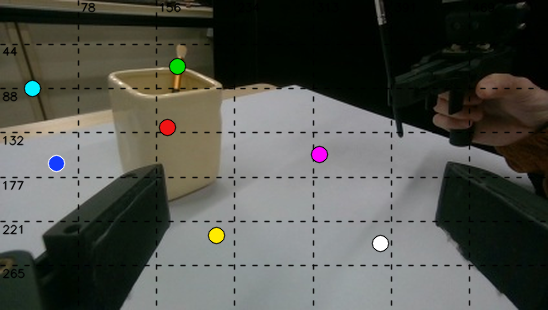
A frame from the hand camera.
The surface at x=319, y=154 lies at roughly four hundred five millimetres from the camera.
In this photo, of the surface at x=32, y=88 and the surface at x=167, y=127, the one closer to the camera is the surface at x=167, y=127.
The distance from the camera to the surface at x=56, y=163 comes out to three hundred seven millimetres.
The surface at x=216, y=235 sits two hundred forty-seven millimetres from the camera.
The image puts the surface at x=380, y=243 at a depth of two hundred sixty-four millimetres.
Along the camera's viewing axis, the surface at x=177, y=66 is two hundred ninety-one millimetres out.
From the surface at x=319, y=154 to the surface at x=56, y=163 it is three hundred twenty-three millimetres.
